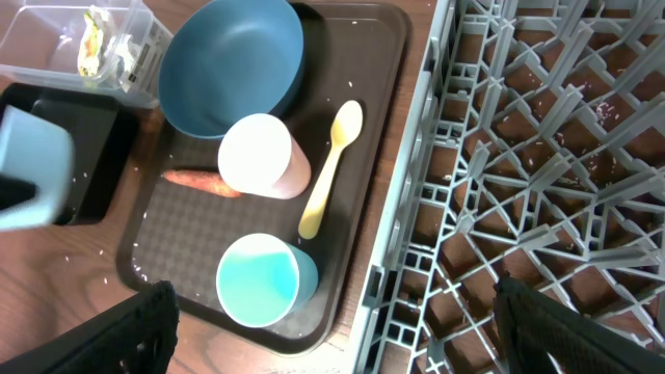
range to the black tray at pixel <188, 222> from gripper tips (m) = 0.37
the dark blue bowl at pixel <232, 65> fingertip range (m) = 0.43
measured fingertip distance to the carrot at pixel <206, 181> (m) = 0.34
